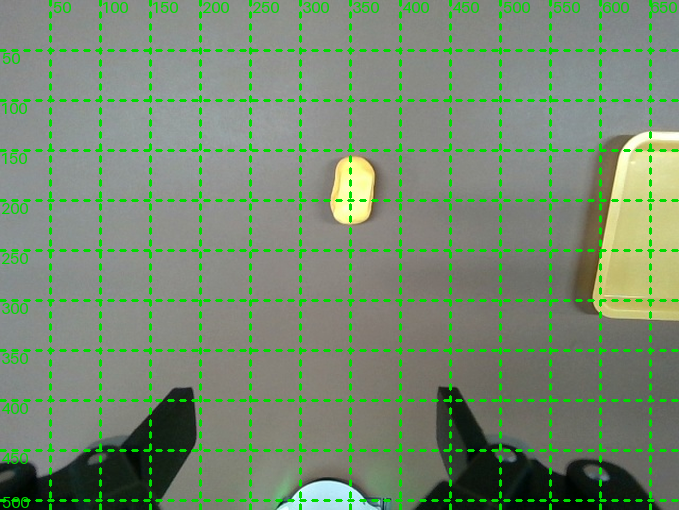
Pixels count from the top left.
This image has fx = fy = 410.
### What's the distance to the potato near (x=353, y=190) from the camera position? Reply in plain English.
Seen from the camera, the potato near (x=353, y=190) lies at a depth of 54.7cm.

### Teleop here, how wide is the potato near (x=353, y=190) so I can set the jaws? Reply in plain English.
The estimated width of the potato near (x=353, y=190) is 5.7cm.

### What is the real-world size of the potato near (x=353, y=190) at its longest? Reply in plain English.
Along its longest axis, the potato near (x=353, y=190) measures 9.1cm.

